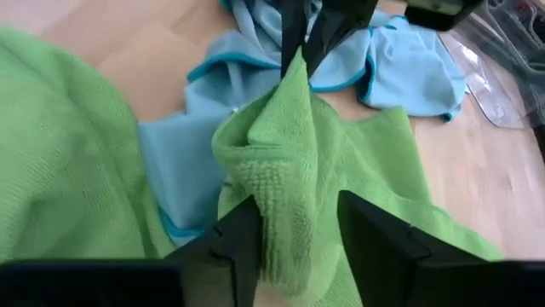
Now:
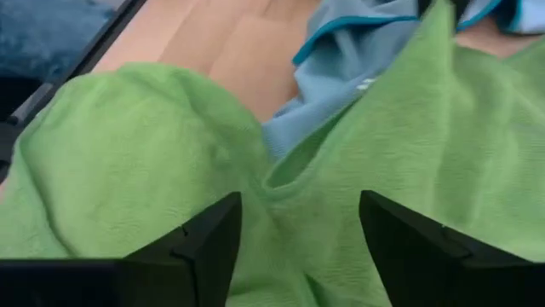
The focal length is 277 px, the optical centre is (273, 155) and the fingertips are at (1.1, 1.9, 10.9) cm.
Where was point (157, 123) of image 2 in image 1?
[14, 97]
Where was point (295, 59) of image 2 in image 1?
[190, 75]
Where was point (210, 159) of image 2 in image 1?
[74, 149]
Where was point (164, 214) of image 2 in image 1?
[5, 190]
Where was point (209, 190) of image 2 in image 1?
[62, 179]
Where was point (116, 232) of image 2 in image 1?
out of view
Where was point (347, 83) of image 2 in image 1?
[227, 108]
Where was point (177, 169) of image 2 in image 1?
[26, 150]
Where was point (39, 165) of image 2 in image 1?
out of view
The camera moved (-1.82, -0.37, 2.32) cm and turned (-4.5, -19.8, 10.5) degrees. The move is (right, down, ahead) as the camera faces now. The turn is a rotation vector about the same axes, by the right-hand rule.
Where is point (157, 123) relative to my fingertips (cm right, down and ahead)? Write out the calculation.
Same point in image 1: (14, 97)
Lens distortion: small, but the parallax is too slight for a reliable depth
Depth ≈ 16.5 cm
Right of the camera = (x − centre x) × depth / focal length = (157 − 273) × 16.5 / 277 = -6.9 cm
Down from the camera = (y − centre y) × depth / focal length = (123 − 155) × 16.5 / 277 = -1.9 cm
From the fingertips = (right, down, depth) − fingertips = (-6.9, -1.9, 16.5) − (1.1, 1.9, 10.9) = (-8.0, -3.8, 5.6) cm
Between the fingers? no
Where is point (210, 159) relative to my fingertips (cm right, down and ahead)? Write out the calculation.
Same point in image 1: (74, 149)
Lens distortion: small, but the parallax is too slight for a reliable depth
Depth ≈ 16.3 cm
Right of the camera = (x − centre x) × depth / focal length = (210 − 273) × 16.3 / 277 = -3.7 cm
Down from the camera = (y − centre y) × depth / focal length = (159 − 155) × 16.3 / 277 = 0.2 cm
From the fingertips = (right, down, depth) − fingertips = (-3.7, 0.2, 16.3) − (1.1, 1.9, 10.9) = (-4.8, -1.7, 5.4) cm
Between the fingers? no
